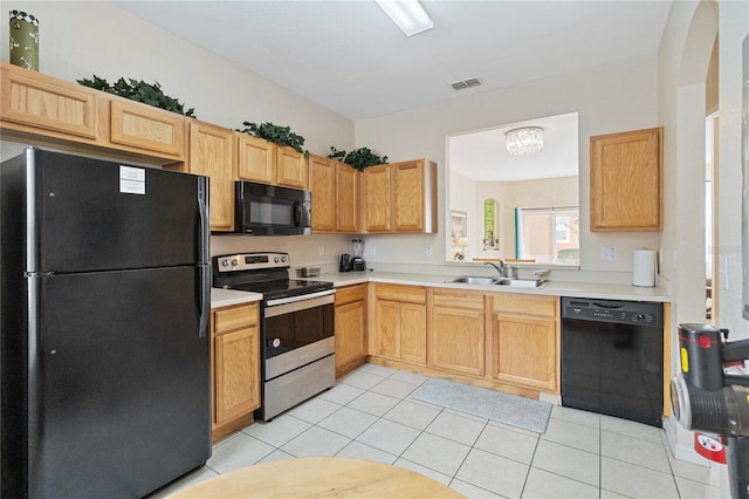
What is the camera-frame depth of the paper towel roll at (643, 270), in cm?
272.9
